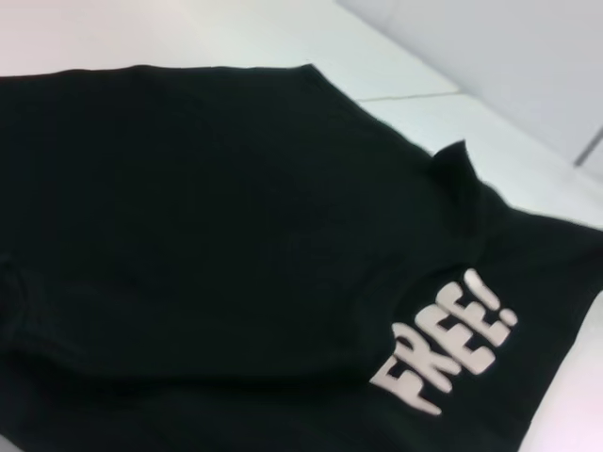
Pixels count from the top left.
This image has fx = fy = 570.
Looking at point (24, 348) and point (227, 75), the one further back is point (227, 75).
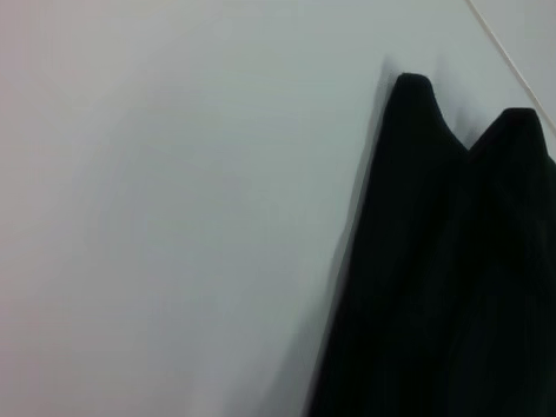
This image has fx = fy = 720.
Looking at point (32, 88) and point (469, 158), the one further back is point (469, 158).
